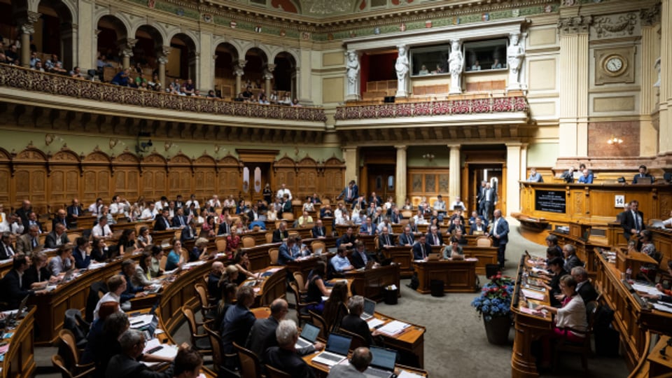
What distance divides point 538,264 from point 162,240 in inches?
384

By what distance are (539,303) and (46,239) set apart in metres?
10.5

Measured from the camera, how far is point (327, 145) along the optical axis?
24.4 metres

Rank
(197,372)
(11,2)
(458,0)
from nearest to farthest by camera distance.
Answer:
1. (197,372)
2. (11,2)
3. (458,0)

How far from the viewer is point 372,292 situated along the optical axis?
995cm

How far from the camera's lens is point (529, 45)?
66.9ft

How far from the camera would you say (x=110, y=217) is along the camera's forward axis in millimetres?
13609

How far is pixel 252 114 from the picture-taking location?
21609 millimetres

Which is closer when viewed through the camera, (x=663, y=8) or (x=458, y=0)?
(x=663, y=8)

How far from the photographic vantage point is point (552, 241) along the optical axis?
9.46 metres

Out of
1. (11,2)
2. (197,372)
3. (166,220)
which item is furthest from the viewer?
(11,2)

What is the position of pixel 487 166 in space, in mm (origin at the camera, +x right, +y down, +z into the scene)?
(7653, -1113, 21891)

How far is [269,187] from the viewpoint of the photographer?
22891 millimetres

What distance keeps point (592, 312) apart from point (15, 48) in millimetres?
18576

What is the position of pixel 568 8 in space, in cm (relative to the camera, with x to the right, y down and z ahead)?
(1018, -788, 1895)

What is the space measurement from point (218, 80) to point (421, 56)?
11.3 meters

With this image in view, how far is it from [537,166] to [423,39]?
847 cm

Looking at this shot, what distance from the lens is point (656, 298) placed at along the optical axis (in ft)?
19.3

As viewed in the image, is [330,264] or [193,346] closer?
[193,346]

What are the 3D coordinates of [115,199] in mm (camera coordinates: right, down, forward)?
(-7951, 367, 15656)

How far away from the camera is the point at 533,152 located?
2036cm

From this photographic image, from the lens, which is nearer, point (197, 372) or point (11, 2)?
point (197, 372)

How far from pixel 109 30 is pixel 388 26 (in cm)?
1386
